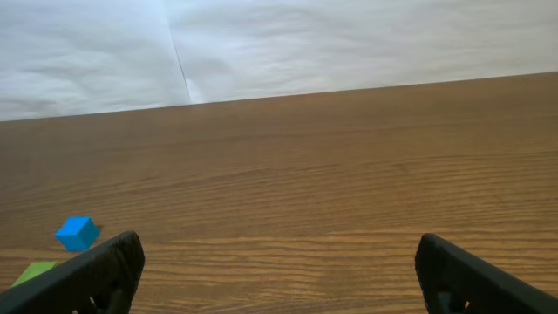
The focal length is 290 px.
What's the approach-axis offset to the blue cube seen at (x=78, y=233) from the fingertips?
Approx. 15.9 cm.
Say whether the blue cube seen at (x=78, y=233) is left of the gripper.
yes
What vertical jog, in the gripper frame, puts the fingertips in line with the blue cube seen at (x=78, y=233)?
Down 14.5 cm.
